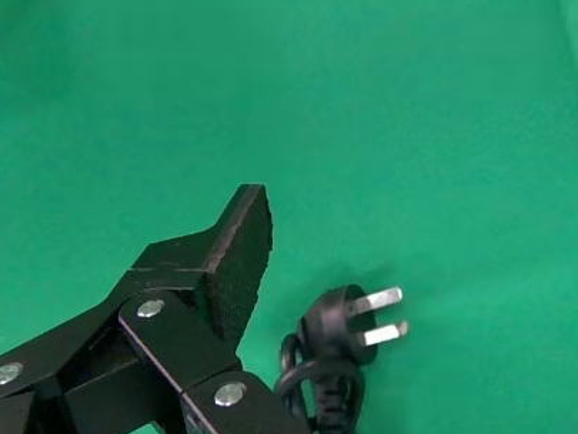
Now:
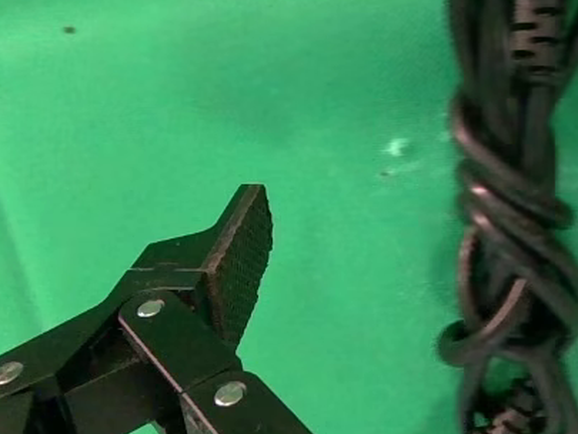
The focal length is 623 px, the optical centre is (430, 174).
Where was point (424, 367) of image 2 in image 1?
out of view
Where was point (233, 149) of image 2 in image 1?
out of view
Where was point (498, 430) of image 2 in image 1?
out of view
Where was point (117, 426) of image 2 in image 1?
on the gripper
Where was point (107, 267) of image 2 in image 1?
out of view
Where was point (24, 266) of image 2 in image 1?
out of view
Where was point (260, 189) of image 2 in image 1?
on the gripper
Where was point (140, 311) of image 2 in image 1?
on the gripper
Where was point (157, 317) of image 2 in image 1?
on the gripper
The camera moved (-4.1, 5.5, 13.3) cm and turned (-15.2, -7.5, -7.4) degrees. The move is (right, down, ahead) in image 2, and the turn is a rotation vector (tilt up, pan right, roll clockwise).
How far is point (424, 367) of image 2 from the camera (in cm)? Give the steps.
In image 1: out of view, so can't triangulate
Estimated depth ≈ 21.6 cm
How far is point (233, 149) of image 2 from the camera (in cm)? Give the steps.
In image 1: out of view, so can't triangulate
Estimated depth ≈ 20.1 cm
